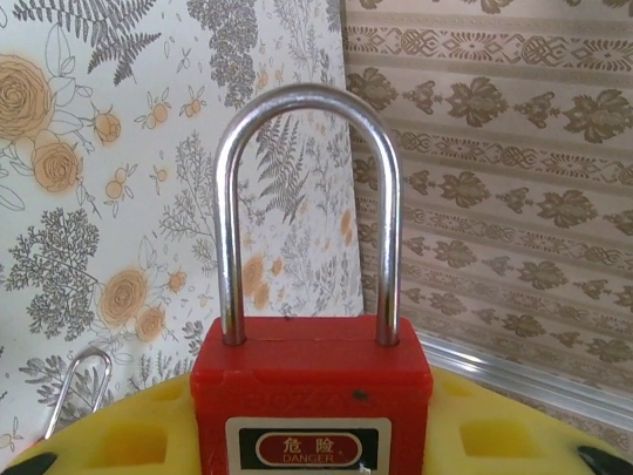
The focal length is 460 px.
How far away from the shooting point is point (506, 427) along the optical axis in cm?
7.3

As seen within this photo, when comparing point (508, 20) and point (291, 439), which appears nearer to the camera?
point (291, 439)

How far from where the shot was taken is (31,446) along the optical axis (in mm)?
65

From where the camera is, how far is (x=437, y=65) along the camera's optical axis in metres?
0.548

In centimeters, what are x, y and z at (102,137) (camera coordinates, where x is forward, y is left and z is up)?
(26.6, 12.7, 5.9)

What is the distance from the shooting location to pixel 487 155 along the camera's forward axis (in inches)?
23.93

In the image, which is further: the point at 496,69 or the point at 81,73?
the point at 496,69

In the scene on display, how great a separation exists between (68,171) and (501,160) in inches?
20.71

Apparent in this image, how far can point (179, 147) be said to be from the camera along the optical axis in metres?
0.329

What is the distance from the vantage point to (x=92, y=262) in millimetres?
281

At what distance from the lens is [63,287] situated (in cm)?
26.7

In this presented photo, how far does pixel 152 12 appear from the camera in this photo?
27.7cm

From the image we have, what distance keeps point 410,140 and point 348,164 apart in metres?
0.093

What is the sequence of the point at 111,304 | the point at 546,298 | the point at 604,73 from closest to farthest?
the point at 111,304 → the point at 604,73 → the point at 546,298

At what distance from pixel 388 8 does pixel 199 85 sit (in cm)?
29.7

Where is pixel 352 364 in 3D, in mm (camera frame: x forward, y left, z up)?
(78, -6, -21)

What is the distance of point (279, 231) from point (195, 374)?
43.6 cm

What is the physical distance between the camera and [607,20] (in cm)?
44.7

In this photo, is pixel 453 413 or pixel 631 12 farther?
pixel 631 12

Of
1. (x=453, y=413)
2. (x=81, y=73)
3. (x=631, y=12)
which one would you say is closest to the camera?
(x=453, y=413)

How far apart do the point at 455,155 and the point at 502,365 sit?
494 millimetres

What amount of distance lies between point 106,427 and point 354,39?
0.573m

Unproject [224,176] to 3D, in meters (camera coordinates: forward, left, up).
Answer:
(0.077, 0.016, 0.010)
